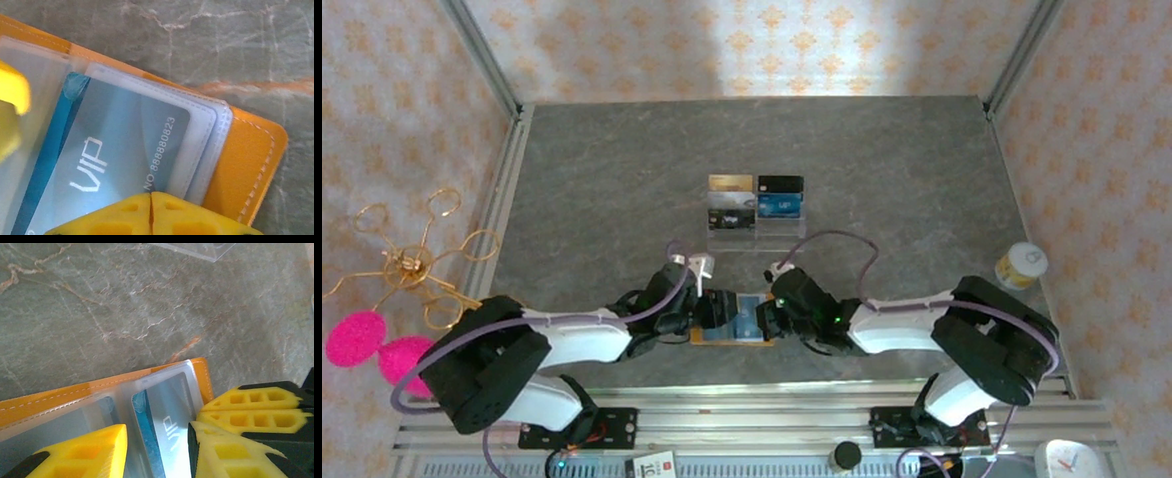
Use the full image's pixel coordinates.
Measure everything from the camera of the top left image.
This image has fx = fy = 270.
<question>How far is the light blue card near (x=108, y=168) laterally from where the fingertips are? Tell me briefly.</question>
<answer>Roughly 17 mm to the left.</answer>
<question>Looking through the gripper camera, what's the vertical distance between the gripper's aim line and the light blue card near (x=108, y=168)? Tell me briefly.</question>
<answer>Go 7 mm up.</answer>
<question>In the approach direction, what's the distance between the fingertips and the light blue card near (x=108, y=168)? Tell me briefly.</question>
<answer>Something like 11 mm.</answer>
